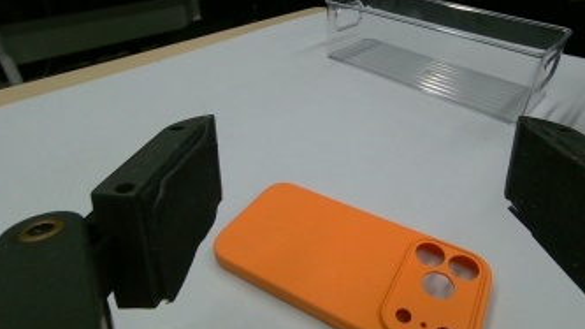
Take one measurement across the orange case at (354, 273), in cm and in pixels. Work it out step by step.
Real size ~ 15.1 cm
Endpoints: (228, 225), (481, 321)
Size in the image = sqrt((481 - 228)**2 + (321 - 225)**2) = 271 px
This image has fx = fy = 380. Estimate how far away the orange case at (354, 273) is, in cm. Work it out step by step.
Distance = focal length * real size / size in the image = 380 * 15.1 / 271 = 21.2 cm
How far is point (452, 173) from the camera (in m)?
0.306
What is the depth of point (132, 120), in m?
0.359
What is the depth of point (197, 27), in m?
1.242
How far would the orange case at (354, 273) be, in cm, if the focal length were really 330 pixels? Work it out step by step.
Distance = focal length * real size / size in the image = 330 * 15.1 / 271 = 18.4 cm
